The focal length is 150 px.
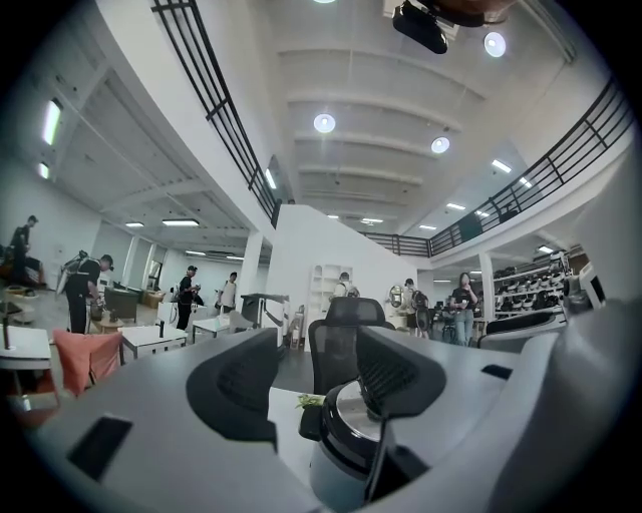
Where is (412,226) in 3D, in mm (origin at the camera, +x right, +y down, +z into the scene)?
(4804, -1270, 7005)

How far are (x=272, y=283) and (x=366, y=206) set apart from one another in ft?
20.280

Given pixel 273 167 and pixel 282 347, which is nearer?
pixel 282 347

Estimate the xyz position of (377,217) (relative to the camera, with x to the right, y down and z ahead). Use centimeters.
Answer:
(330.5, -190.2, 810.8)

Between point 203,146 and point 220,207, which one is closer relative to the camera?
point 203,146

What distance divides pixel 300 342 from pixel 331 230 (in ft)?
9.170

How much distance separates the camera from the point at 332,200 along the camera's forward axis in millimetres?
7392

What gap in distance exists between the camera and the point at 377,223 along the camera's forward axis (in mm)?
8202

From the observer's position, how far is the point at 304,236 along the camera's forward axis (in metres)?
4.011

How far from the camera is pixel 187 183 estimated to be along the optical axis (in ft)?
5.774

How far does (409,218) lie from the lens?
23.205ft

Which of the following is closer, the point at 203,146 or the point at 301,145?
the point at 203,146

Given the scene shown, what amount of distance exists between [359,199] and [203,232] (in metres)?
6.651

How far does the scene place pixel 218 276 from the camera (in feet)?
18.240

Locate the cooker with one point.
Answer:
(347,440)

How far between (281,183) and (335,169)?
2296 millimetres

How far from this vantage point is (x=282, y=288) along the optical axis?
141.59 inches

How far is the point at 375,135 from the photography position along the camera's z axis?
430.9 centimetres
